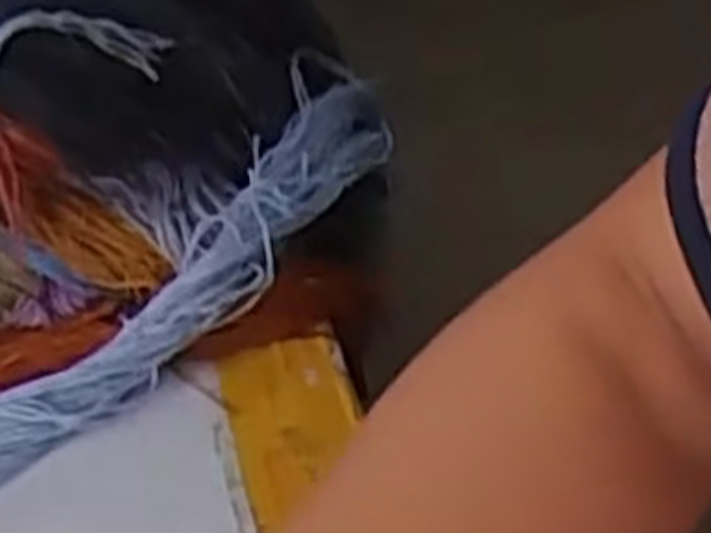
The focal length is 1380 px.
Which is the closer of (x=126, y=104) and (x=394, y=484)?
(x=394, y=484)

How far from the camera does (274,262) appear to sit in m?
0.491

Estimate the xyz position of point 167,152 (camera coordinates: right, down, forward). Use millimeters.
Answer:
(-66, -40, 487)

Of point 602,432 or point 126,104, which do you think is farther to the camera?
point 126,104

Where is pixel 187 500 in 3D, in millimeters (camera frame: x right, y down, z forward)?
(-55, 77, 458)

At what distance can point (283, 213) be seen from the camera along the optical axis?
49.0cm

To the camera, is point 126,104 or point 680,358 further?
point 126,104

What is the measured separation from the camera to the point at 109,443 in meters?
0.469

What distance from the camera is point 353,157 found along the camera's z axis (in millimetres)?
522

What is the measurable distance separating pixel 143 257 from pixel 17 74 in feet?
0.267

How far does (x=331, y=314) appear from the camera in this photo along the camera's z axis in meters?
0.518

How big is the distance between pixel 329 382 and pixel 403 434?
0.162m

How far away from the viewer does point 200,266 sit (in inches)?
19.13

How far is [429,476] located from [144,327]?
0.184 m

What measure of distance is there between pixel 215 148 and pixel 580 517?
0.730 ft

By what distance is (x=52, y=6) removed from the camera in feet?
1.525

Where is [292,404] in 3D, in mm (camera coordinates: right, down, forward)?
(-22, 48, 484)

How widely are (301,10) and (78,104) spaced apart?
0.460 ft

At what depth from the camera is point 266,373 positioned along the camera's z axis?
494mm

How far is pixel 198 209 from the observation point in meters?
0.497

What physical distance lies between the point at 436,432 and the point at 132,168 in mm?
199
